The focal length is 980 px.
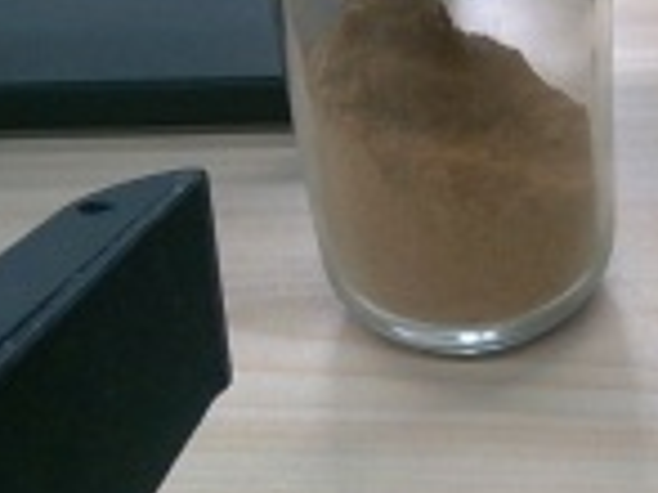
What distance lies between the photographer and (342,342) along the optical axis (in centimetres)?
16.6

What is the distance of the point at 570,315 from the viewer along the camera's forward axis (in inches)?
6.22

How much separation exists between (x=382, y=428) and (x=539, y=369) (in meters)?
0.025

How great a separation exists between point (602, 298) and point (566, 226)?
1.12 inches

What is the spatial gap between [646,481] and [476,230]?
41 mm

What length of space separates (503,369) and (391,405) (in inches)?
0.69

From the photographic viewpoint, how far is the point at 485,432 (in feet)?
0.469

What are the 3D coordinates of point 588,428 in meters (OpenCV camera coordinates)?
(0.037, 0.026, 0.139)

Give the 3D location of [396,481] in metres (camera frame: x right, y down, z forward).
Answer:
(0.010, 0.032, 0.139)

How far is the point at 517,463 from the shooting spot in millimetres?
137

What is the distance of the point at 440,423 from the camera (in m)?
0.147

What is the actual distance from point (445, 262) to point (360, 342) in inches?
1.28

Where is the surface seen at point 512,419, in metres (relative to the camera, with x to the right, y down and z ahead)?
(0.027, 0.025, 0.144)

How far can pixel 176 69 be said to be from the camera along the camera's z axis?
0.255 m

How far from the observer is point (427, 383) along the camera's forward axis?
0.153 metres

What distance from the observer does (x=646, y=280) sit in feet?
0.536

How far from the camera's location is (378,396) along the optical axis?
0.155 metres
